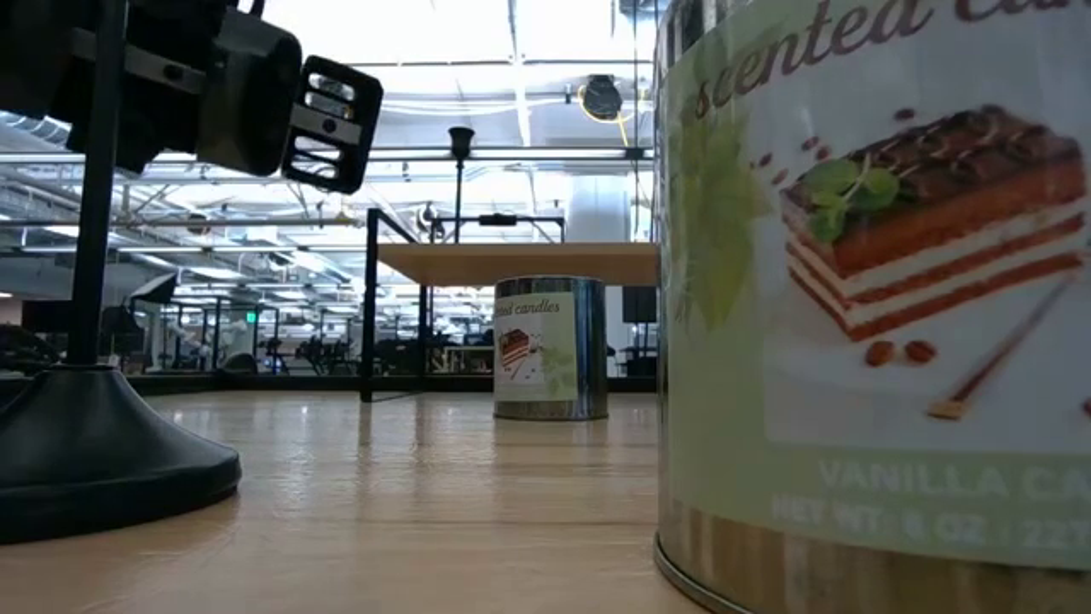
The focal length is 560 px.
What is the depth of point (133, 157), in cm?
31.2
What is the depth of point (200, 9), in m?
0.232
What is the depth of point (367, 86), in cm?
25.9
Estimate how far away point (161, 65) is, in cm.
21.3
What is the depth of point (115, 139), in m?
0.305
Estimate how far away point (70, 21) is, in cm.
21.0
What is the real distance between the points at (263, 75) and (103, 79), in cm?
6.3
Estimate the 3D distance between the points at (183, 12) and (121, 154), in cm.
12.6
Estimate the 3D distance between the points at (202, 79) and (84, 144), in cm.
20.4
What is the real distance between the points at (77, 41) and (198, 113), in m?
0.065
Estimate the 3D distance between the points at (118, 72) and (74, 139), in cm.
11.5
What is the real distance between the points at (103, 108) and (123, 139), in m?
0.104
